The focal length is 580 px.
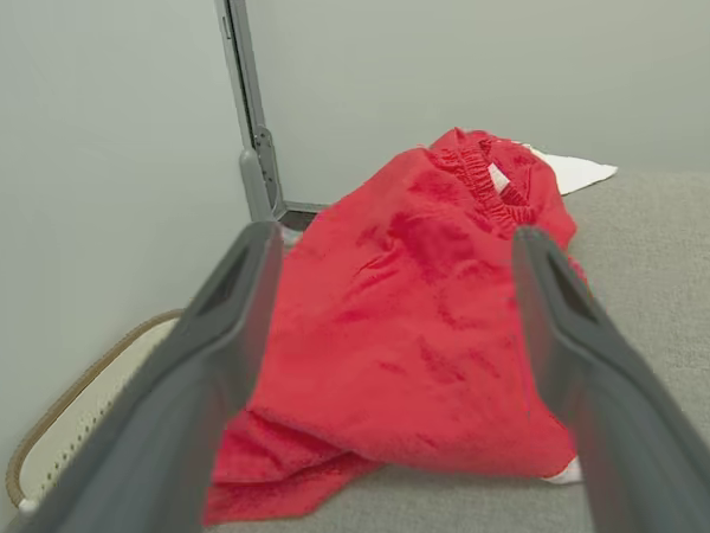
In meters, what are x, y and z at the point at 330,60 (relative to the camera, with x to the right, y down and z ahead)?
(-0.043, -0.360, 0.981)

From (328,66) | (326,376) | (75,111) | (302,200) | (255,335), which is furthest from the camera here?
(302,200)

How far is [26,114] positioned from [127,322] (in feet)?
0.981

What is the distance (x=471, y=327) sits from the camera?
1.024 ft

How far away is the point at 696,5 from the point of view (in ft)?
2.456

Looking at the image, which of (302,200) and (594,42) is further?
(302,200)

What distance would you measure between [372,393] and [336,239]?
0.446 ft

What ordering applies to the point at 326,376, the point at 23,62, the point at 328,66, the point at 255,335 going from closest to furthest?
the point at 255,335 < the point at 326,376 < the point at 23,62 < the point at 328,66

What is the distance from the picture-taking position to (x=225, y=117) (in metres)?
0.909

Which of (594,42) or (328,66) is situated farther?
(328,66)

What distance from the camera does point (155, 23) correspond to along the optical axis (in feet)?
2.427

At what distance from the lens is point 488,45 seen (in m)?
0.878

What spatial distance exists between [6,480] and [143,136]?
423 mm

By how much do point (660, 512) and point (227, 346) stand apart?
2.20 inches

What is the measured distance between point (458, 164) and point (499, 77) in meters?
0.567

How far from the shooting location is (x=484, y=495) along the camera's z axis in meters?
0.296

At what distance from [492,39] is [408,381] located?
0.725 metres

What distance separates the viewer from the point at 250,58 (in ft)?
3.375

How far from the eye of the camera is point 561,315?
85 millimetres

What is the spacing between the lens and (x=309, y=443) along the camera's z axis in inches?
11.81

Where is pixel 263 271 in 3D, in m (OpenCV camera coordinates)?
(-0.015, 0.001, 0.093)

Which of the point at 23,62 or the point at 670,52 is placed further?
the point at 670,52

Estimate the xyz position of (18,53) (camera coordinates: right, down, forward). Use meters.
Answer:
(-0.343, -0.216, 0.574)
